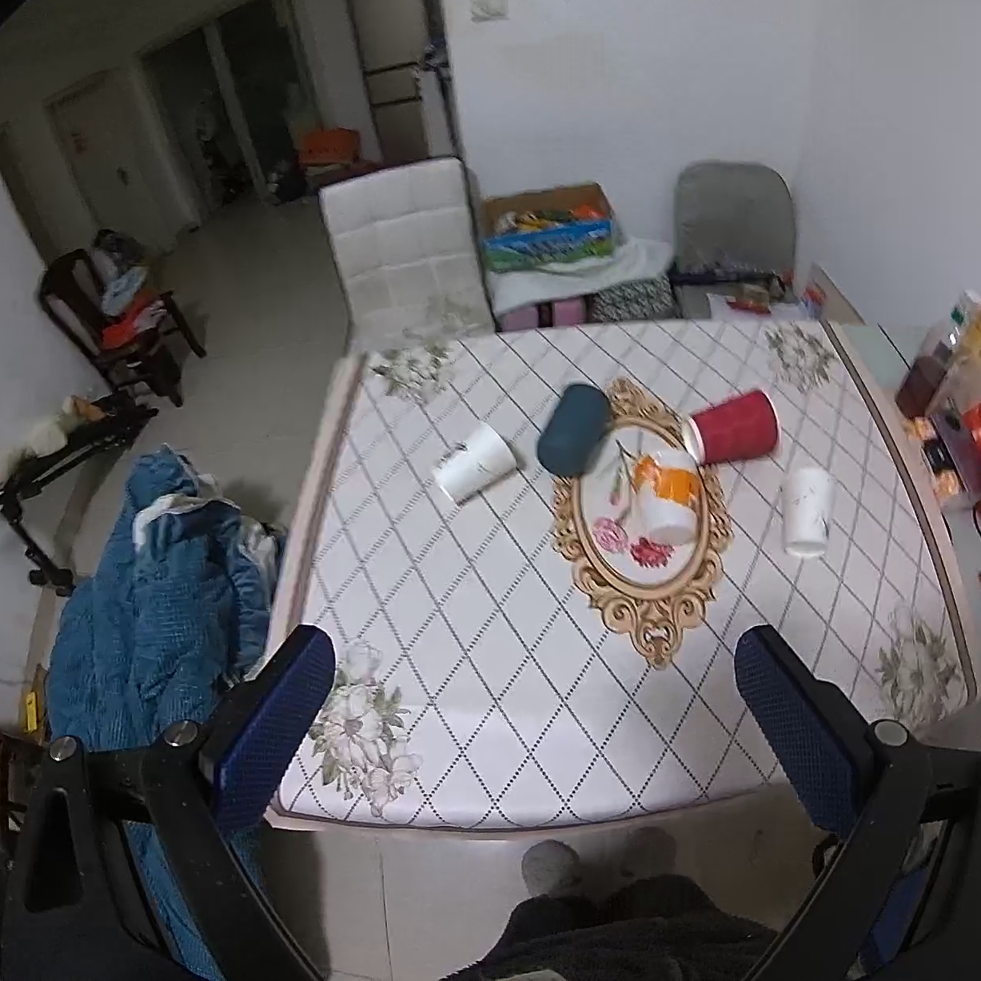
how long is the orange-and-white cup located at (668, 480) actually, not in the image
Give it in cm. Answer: Roughly 11.0 cm.
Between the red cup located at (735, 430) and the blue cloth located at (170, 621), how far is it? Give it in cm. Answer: I'd say 104.7 cm.
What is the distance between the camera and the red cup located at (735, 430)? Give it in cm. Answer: Around 56.5 cm.
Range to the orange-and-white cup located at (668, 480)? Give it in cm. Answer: I'd say 52.0 cm.
